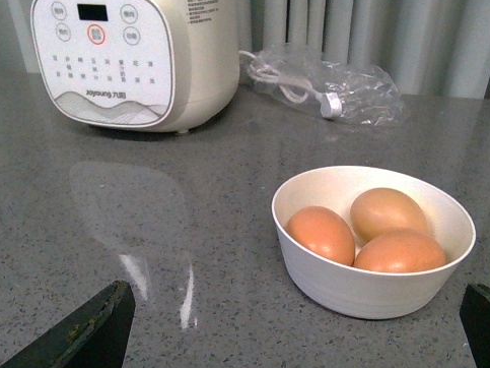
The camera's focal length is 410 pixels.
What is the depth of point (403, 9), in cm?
59.6
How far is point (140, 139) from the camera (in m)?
0.454
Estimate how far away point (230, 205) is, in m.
0.335
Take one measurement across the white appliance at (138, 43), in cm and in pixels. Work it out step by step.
Real size ≈ 21.4 cm
Edges: (35, 43), (236, 43)
Size in pixels = 236 - 35 = 201 px
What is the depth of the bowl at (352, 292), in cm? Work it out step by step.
Real size ≈ 10.5 cm
Edges: (280, 242), (474, 242)
Size in pixels = 474 - 280 = 194 px
Distance from the camera = focal length * real size / size in pixels = 410 * 10.5 / 194 = 22.2 cm
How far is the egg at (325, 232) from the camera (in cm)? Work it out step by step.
Real size ≈ 4.2 cm
Edges: (293, 216), (354, 247)
Size in pixels = sqrt((354 - 293)^2 + (247 - 216)^2) = 68 px
Distance from the camera = focal length * real size / size in pixels = 410 * 4.2 / 68 = 25.3 cm
